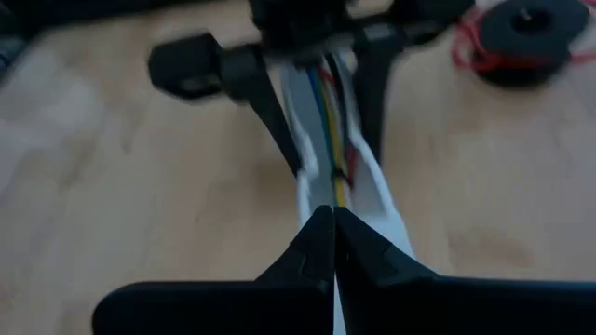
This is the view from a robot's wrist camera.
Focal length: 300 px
Operator: How far do you reckon the spot at pixel (149, 106) is from the spot at pixel (197, 214)? (Unit: cm) Round it. Tell me briefly.
Robot: It's about 17 centimeters.
Operator: What depth would a depth sensor at the camera report for the spot at pixel (124, 220)? (Unit: cm) Round it. Tell me briefly.
Robot: That's 26 centimeters.
Operator: What's the z-distance of the spot at pixel (197, 214) from the camera? (Unit: cm) Round it. Tell me briefly.
Robot: 25 centimeters from the camera.
Operator: The spot at pixel (237, 257) is how far from the camera? (Unit: cm) Round it. Tell me briefly.
Robot: Estimated at 22 centimeters.
Operator: Does the spot at pixel (50, 167) fall at a range of less than 50 centimeters from the camera? Answer yes or no.
Robot: Yes.
Operator: How far from the camera would you say the spot at pixel (149, 106) is? (Unit: cm) Round it. Tell me briefly.
Robot: Somewhere near 35 centimeters.
Operator: Which one is more in the foreground, the spot at pixel (175, 245) or the spot at pixel (422, 74)? Tell me briefly.
Robot: the spot at pixel (175, 245)
